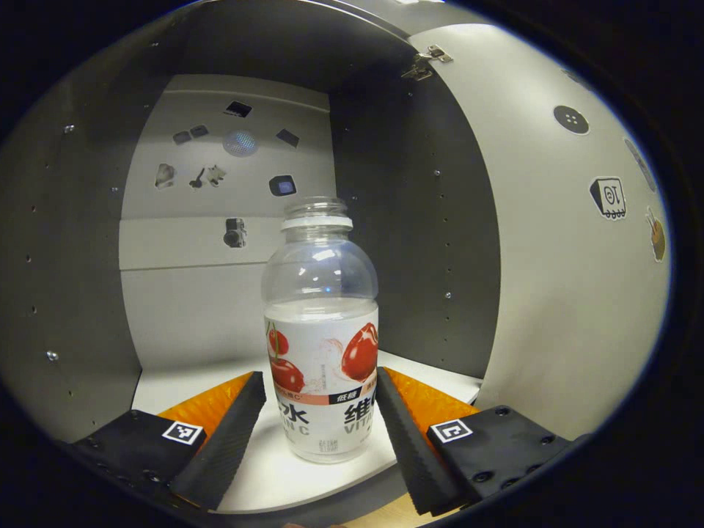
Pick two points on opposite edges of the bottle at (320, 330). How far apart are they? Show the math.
Actual size ≈ 5.6 cm
Endpoints: (266, 334), (377, 326)
Size in the image = √((377 − 266)² + (334 − 326)²) = 111 px
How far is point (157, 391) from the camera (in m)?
0.20
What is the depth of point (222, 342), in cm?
31.3
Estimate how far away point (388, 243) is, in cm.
32.0
